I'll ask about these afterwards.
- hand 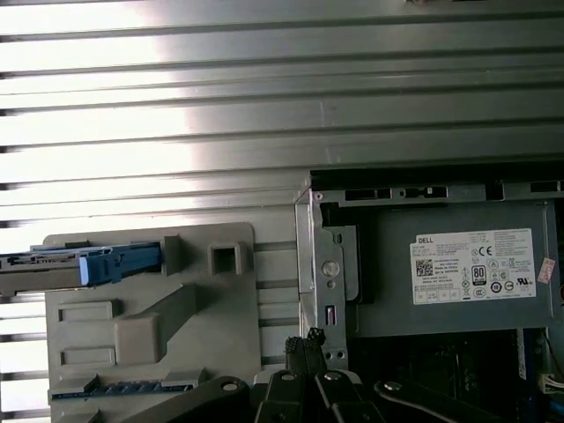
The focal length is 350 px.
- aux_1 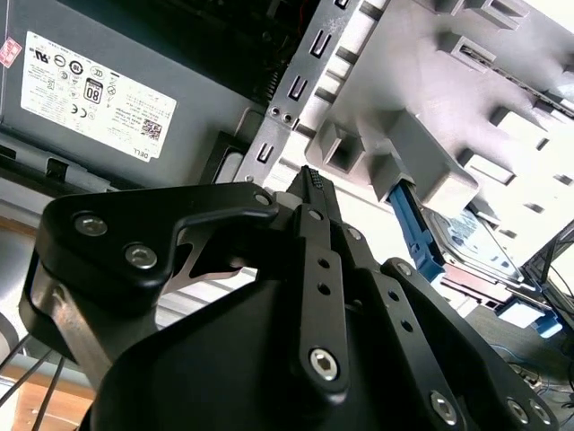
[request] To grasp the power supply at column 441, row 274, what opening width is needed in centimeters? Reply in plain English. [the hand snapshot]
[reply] I'd say 7.7 centimetres.
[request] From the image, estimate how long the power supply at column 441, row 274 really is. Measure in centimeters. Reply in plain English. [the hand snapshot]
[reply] It comes to about 11.4 centimetres.
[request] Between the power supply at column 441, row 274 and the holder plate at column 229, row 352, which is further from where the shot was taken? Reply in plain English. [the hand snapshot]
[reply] Probably the holder plate.
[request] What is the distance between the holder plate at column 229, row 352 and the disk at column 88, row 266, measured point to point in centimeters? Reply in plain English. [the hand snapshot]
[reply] I'd say 19.9 centimetres.
